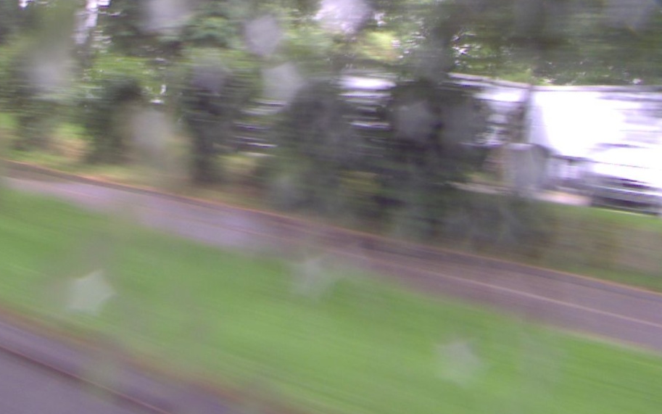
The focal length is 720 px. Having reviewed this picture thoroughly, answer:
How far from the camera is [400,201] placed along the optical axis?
485 inches

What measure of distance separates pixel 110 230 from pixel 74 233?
3.37 feet

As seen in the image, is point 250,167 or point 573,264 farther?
point 250,167

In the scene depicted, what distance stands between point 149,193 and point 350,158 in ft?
13.4

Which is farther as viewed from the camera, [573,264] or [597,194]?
[597,194]

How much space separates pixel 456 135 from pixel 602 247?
286 cm

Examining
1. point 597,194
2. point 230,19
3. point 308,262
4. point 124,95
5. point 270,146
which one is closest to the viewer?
point 308,262

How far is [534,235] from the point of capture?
38.9 feet

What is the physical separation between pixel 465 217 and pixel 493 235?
1.06 m

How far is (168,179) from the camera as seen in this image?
14.9 meters

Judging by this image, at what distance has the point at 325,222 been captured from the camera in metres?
12.8

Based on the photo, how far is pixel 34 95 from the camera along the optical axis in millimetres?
16546

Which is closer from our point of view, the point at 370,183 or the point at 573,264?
the point at 573,264

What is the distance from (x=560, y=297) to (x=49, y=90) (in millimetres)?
12735

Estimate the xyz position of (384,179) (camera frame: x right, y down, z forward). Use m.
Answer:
(0.90, -0.48, 12.71)

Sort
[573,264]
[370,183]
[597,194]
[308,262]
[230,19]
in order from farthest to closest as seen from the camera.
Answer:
[230,19]
[597,194]
[370,183]
[573,264]
[308,262]

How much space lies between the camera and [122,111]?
51.9ft

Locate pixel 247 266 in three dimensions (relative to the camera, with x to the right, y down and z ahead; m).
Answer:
(-0.81, 0.54, 6.90)

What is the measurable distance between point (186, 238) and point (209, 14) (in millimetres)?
20530

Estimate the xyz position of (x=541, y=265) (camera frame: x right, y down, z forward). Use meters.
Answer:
(3.06, 0.81, 11.22)

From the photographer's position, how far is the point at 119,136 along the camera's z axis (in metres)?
15.7

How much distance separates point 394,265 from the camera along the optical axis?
1002 centimetres

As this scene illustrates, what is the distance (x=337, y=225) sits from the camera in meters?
12.6
